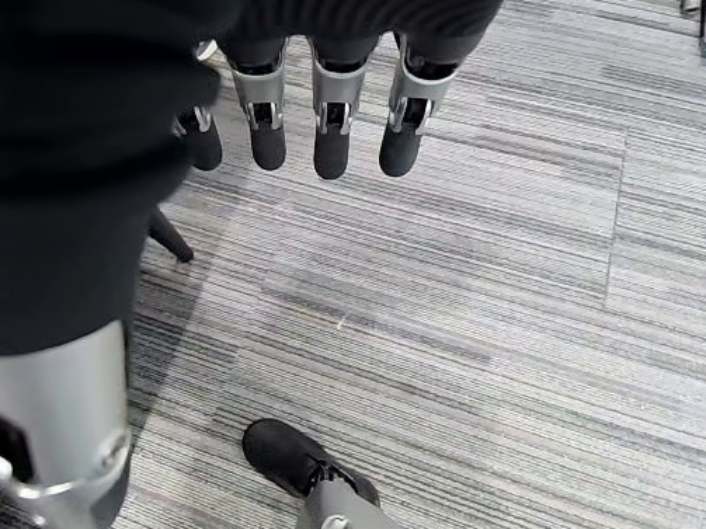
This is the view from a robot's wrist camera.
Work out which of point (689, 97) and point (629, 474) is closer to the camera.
point (629, 474)

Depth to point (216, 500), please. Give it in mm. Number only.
537

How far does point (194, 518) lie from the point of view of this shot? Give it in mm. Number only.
529

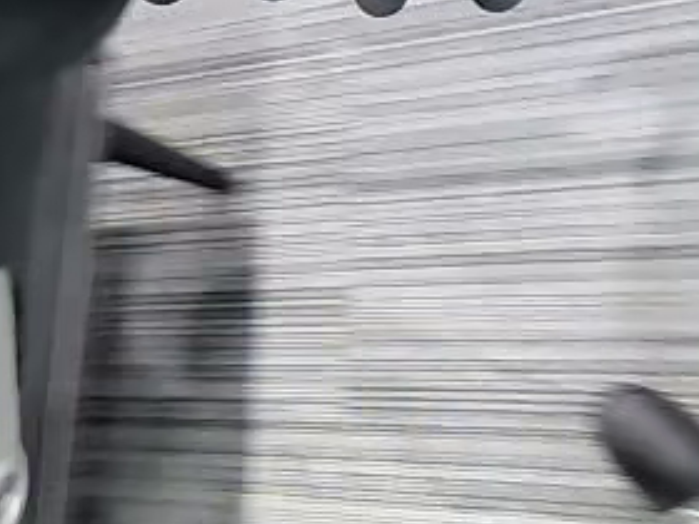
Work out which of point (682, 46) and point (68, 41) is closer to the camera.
point (68, 41)

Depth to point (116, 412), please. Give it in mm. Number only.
734

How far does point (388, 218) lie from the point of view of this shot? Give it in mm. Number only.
663

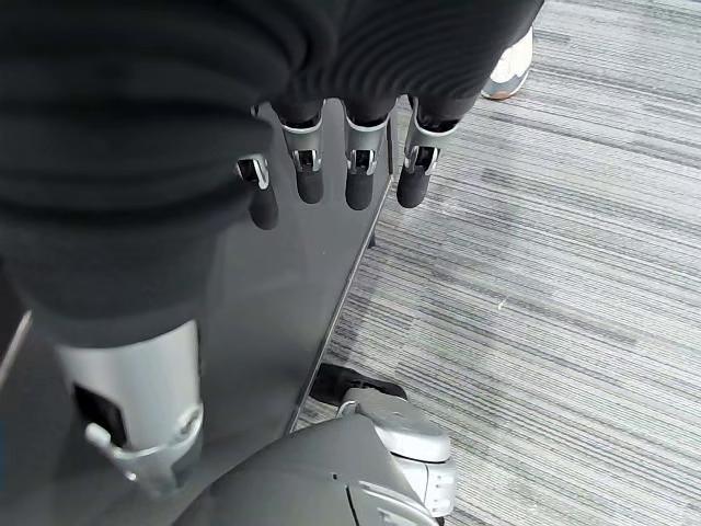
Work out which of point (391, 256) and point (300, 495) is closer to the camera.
point (300, 495)

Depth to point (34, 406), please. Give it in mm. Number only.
121

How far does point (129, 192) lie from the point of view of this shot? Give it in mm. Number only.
54

